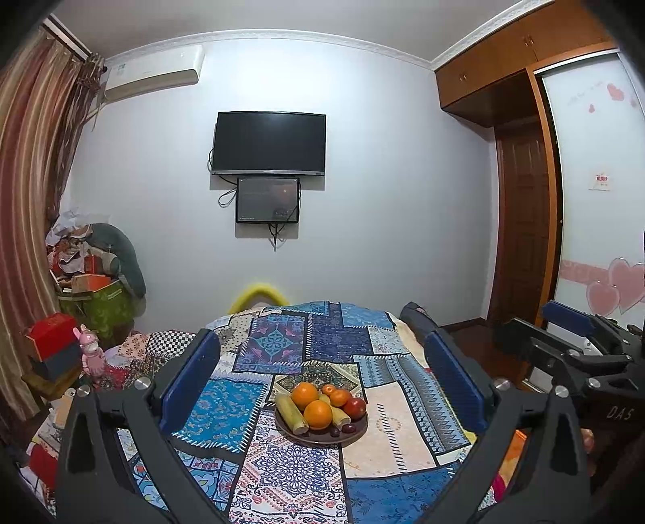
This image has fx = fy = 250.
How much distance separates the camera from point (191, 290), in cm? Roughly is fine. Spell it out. one hundred fifty centimetres
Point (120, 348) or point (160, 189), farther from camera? point (160, 189)
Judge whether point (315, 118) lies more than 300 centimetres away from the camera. no
